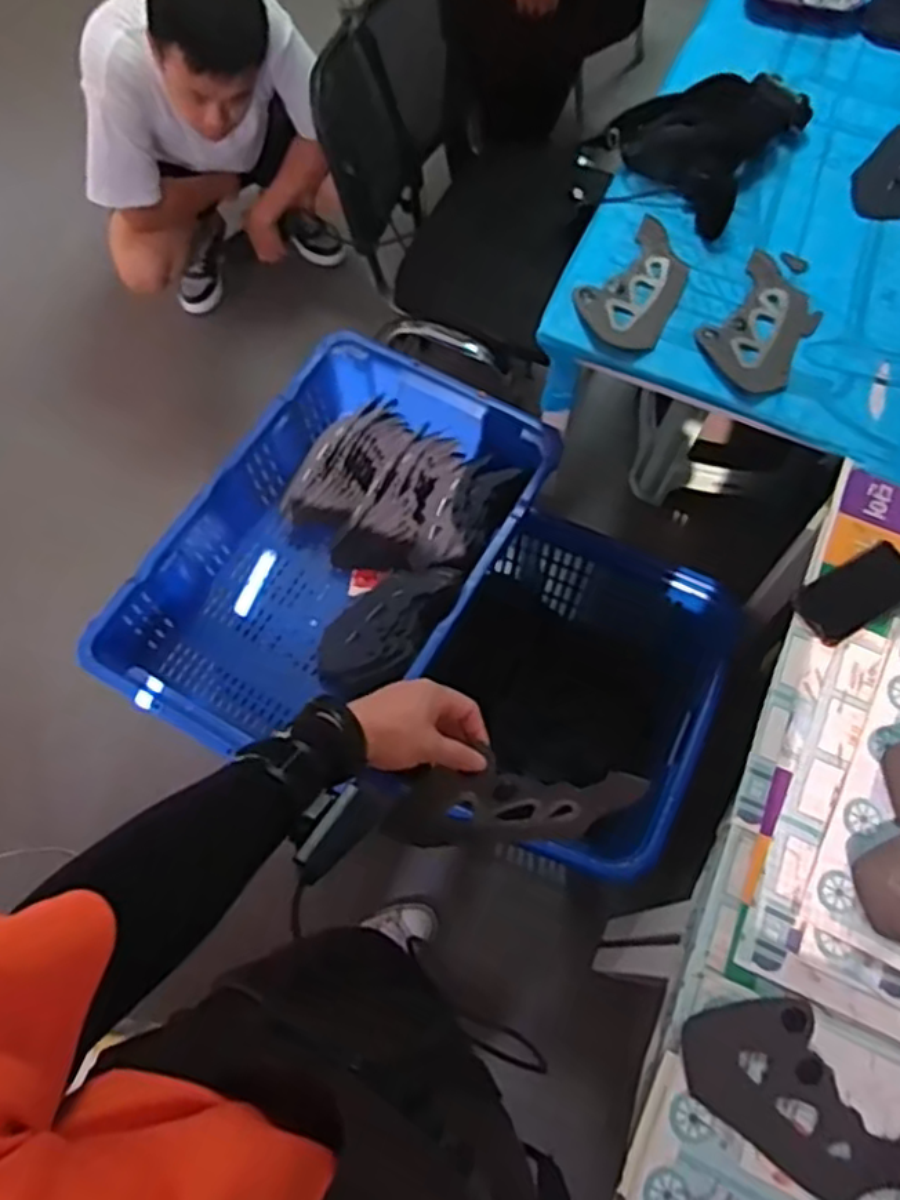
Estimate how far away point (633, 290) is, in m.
1.100
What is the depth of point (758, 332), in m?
1.071
